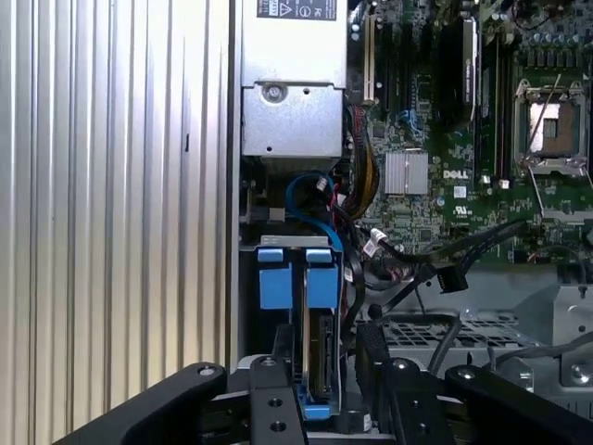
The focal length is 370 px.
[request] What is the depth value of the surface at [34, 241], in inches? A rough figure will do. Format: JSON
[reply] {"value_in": 15}
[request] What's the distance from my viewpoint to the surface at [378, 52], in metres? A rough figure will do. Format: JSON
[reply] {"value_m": 0.37}
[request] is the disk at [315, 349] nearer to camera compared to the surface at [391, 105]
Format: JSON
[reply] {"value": true}
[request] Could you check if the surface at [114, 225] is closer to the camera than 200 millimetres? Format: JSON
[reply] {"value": false}
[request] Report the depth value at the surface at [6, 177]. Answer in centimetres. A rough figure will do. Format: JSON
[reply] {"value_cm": 39}
